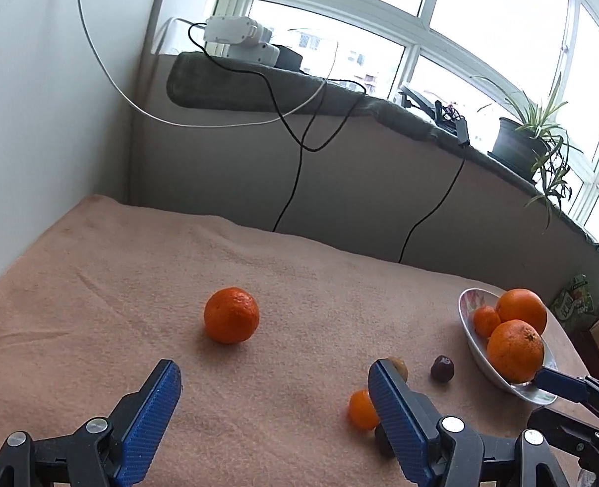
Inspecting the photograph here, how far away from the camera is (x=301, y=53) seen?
1.062 meters

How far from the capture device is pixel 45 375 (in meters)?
0.130

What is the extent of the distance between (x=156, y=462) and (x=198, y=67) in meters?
0.463

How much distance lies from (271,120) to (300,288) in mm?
268

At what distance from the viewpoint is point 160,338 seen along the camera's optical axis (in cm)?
19.4

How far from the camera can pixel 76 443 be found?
0.050m

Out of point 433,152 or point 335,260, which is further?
point 433,152

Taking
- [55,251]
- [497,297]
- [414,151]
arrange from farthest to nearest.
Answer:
1. [414,151]
2. [497,297]
3. [55,251]

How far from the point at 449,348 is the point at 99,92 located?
0.493m

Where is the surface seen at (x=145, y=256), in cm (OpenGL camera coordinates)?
(-14.4, -0.9, -26.1)

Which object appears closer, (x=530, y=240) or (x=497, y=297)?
(x=497, y=297)

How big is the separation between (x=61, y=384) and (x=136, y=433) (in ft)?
0.426

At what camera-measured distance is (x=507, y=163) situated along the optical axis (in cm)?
56.7

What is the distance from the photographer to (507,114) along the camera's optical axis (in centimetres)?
116.8

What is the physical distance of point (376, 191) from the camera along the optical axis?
49.6cm

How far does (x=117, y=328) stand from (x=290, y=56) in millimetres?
475

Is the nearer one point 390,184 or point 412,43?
point 390,184

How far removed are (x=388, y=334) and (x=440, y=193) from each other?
0.345 metres

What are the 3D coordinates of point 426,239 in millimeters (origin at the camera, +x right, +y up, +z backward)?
(244, 13, -554)

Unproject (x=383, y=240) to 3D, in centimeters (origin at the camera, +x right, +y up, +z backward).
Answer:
(15.4, 0.7, -54.4)

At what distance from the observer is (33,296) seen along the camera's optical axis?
17.3cm

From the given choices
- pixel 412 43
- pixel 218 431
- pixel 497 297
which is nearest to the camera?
pixel 218 431

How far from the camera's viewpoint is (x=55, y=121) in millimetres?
207
